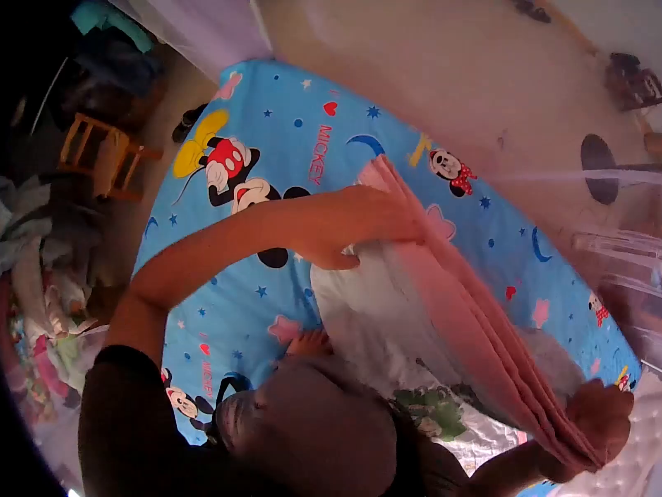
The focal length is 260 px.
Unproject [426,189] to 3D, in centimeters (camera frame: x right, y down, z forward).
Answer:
(18.7, -11.9, 47.5)

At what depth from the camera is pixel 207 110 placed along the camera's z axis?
0.46m

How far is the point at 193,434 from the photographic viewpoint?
564 mm

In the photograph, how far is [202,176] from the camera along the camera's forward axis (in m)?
0.47

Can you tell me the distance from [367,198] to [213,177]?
1.172 ft

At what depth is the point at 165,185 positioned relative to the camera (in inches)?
18.48

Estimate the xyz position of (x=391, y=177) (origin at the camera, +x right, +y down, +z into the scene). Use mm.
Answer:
(81, -98, 333)

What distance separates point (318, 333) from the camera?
1.688 feet

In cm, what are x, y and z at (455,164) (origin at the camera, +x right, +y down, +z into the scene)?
(24.4, -17.3, 45.1)

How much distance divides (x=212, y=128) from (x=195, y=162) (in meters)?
0.08

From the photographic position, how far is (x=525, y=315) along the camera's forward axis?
0.46 meters

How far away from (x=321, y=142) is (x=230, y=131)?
19.4cm

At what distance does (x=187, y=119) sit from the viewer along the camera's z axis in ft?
2.85

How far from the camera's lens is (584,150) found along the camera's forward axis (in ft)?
2.64

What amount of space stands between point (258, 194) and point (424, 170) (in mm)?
325

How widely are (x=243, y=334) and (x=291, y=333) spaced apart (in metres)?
0.11

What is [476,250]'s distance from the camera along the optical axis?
1.516 ft
